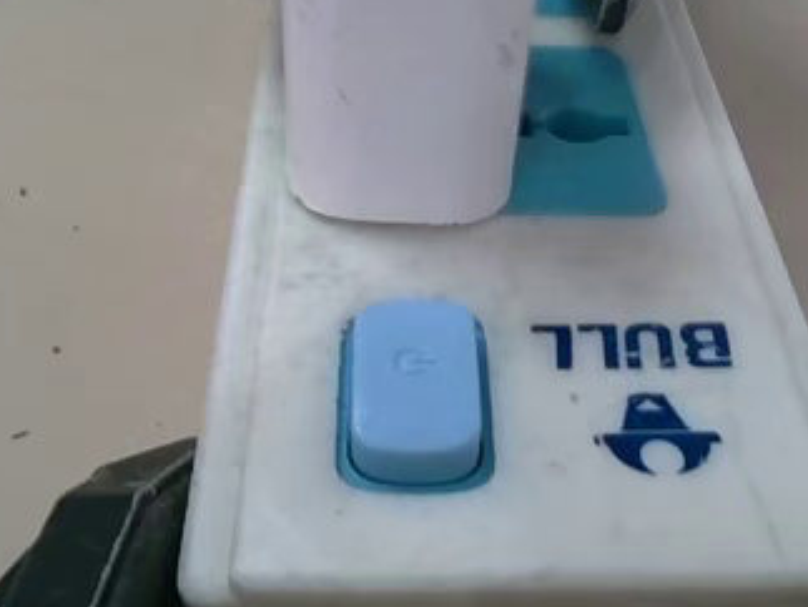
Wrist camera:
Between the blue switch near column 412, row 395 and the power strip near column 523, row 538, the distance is 0.6 in.
